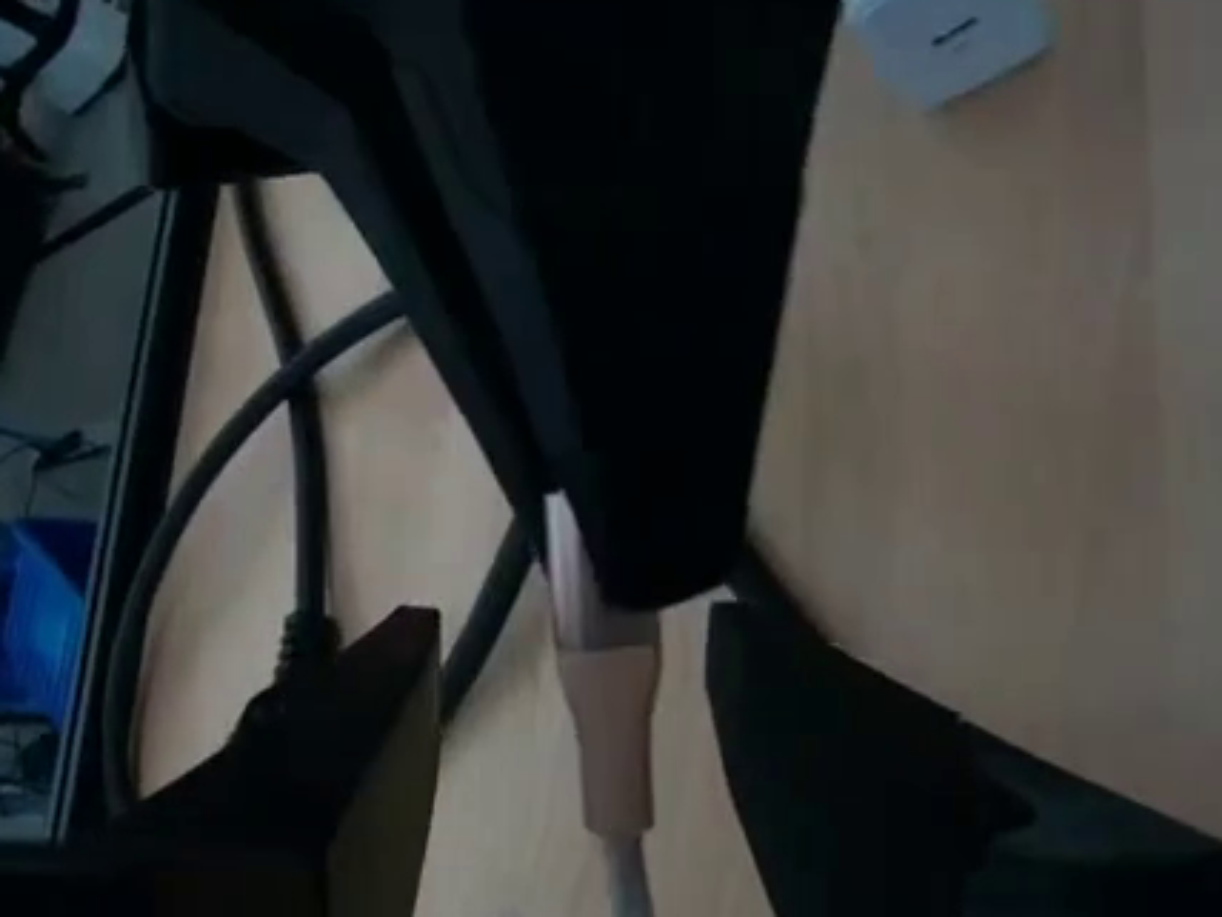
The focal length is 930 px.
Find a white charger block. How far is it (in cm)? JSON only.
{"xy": [943, 24], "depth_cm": 17.6}
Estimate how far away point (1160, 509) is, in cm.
15.9
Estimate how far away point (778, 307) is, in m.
0.088
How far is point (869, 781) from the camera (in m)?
0.069
